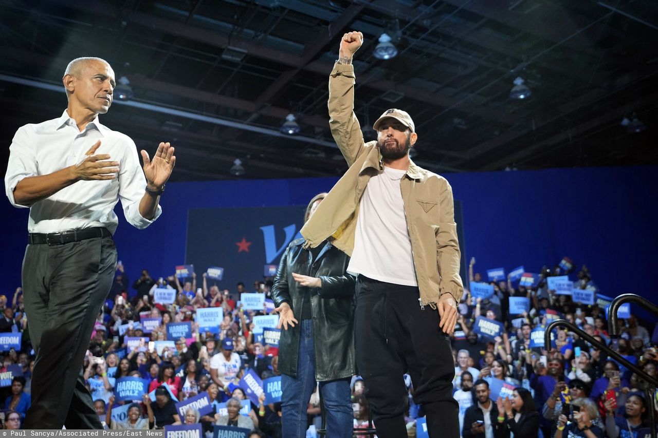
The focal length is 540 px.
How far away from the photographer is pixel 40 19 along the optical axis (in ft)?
27.7

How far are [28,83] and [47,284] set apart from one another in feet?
29.6

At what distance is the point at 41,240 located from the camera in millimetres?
1948

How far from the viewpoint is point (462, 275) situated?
10.4 metres

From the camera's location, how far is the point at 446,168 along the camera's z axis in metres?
14.5

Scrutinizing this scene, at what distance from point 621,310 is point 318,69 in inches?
250

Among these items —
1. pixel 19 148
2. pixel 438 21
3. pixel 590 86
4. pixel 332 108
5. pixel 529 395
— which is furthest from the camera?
pixel 590 86

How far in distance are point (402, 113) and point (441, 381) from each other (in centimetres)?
114

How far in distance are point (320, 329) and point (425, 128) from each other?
33.5 feet

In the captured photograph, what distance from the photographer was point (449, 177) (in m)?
11.4

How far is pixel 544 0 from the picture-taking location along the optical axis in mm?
7906

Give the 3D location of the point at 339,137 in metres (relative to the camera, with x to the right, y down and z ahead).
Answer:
(0.05, -0.37, 2.44)

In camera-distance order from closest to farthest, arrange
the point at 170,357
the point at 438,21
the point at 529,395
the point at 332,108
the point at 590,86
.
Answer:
the point at 332,108 < the point at 529,395 < the point at 170,357 < the point at 438,21 < the point at 590,86

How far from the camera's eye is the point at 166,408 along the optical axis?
19.0 feet

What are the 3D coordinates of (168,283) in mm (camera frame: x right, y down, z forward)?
(-3118, 1247, 10484)

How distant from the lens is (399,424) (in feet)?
6.57

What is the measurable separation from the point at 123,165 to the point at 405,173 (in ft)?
3.85

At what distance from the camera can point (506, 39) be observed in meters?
9.00

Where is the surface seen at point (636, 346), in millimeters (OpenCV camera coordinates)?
(4116, 1712, 7227)

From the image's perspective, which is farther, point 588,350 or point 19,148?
point 588,350

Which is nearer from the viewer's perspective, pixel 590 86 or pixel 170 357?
pixel 170 357

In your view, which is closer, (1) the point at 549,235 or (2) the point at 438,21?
(2) the point at 438,21

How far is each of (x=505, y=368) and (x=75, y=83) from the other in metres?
5.64
